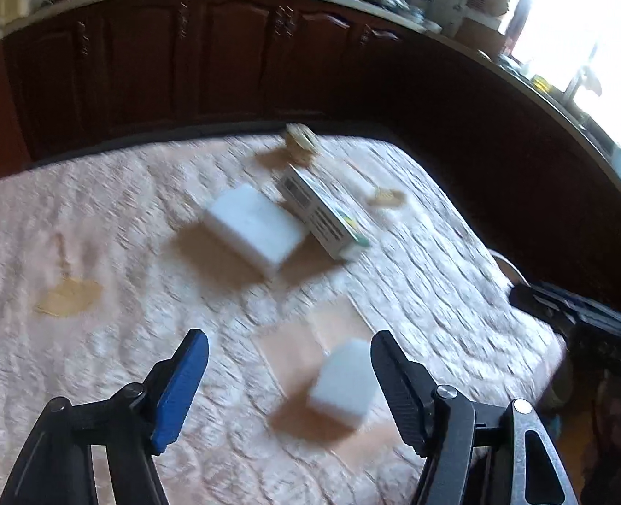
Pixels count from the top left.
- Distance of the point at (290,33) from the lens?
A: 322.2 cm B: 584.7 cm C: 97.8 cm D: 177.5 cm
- C
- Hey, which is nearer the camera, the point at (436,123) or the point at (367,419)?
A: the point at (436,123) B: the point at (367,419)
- B
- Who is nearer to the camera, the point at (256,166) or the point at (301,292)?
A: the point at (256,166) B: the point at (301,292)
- B
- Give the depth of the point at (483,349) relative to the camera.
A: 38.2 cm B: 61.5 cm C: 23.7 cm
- C
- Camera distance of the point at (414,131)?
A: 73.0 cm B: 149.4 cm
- B
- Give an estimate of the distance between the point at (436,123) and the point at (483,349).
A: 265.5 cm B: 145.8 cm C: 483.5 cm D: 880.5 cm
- B
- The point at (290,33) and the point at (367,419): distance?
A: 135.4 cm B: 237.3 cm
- A
